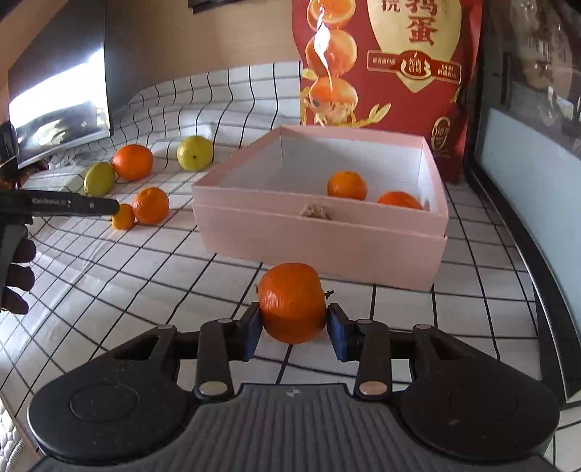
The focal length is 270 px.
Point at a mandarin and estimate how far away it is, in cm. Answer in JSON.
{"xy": [292, 302], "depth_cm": 11.7}
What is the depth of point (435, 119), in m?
0.275
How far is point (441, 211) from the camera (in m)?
0.163
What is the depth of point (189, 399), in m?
0.051
